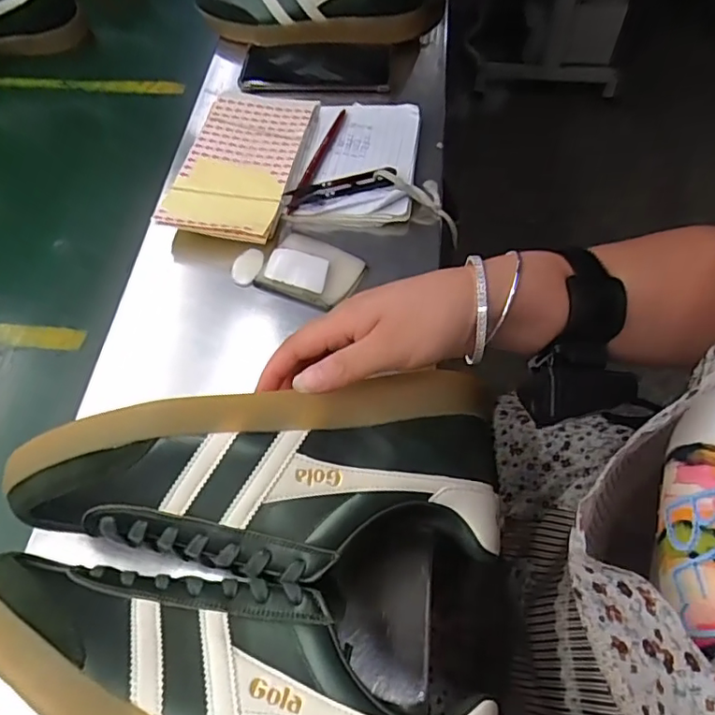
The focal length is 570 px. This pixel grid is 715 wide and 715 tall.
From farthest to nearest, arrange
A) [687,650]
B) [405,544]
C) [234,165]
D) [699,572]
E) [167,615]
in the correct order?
[234,165] > [405,544] > [167,615] > [699,572] > [687,650]

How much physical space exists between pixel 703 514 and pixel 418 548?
217mm

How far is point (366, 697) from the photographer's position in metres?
0.263

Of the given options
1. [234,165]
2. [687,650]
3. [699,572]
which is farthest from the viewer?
[234,165]

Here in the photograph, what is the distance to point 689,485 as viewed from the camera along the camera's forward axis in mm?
243

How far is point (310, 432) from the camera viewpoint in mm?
317

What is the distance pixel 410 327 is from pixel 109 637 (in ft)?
0.687

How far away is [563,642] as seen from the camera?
0.375m

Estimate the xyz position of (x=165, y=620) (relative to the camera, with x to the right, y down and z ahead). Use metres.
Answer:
(-0.096, 0.132, 0.284)

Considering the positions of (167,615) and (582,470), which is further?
(582,470)

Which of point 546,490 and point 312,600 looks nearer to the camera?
point 312,600

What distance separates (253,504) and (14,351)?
30.9 cm

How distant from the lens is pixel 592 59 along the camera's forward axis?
1566 mm

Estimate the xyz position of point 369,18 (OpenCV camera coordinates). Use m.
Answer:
(0.012, -0.359, 0.598)

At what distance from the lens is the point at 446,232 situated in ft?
1.731

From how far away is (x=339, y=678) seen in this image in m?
0.267

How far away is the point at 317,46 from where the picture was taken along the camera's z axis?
0.637 m

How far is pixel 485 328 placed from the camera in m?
0.320

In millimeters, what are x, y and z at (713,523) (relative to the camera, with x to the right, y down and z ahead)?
(141, 66, 225)

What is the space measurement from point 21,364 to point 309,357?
298 mm

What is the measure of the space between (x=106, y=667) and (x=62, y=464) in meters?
0.107

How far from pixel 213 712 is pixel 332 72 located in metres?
0.649

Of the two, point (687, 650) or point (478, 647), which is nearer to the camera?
point (687, 650)
